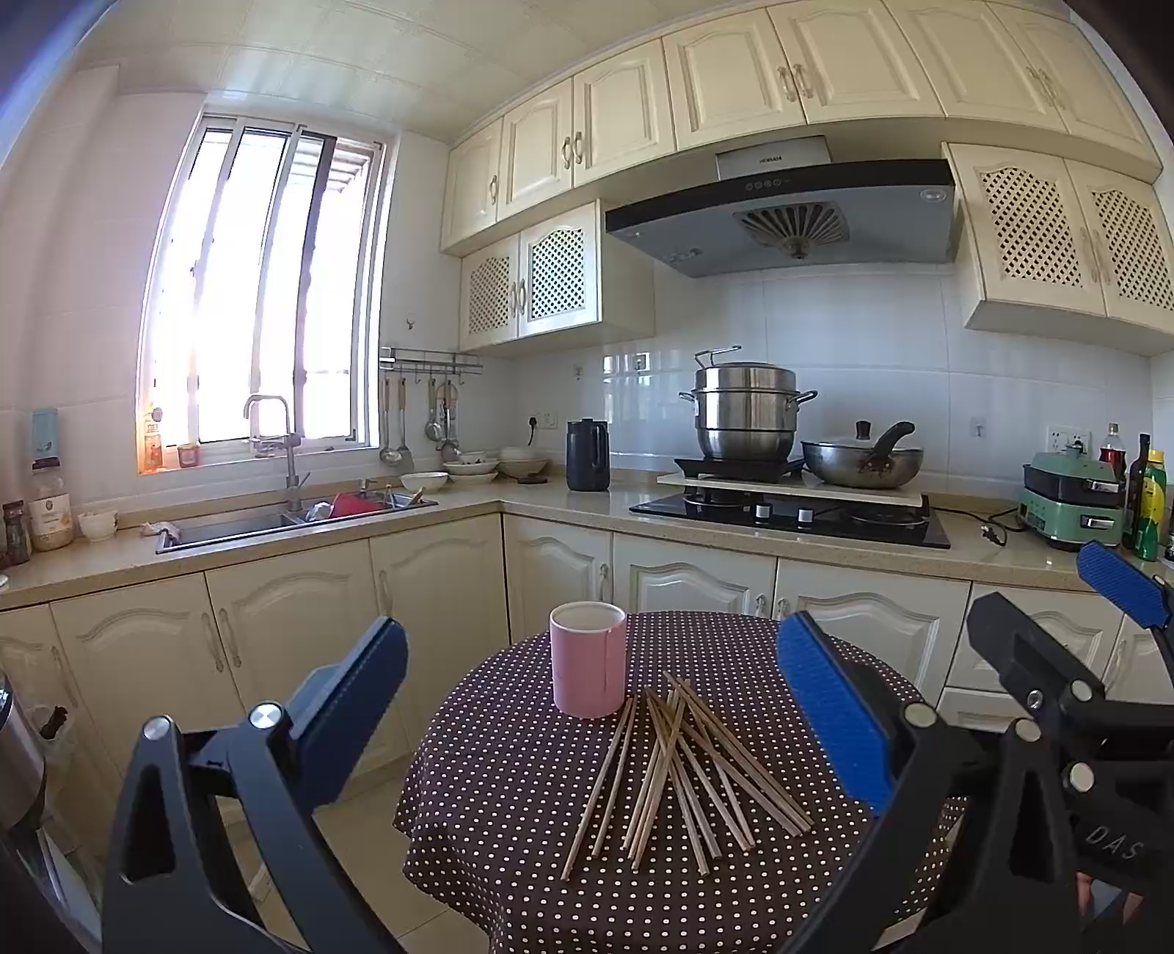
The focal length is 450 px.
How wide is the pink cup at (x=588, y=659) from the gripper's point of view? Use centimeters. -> roughly 7.7cm
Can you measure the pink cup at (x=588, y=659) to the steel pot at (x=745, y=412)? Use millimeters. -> roughly 792mm
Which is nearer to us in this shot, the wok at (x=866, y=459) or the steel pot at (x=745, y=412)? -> the wok
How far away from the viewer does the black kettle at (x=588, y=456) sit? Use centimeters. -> roughly 141.6cm
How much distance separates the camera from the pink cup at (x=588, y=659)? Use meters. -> roughly 0.431m
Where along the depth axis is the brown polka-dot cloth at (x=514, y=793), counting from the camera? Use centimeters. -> roughly 32.3cm
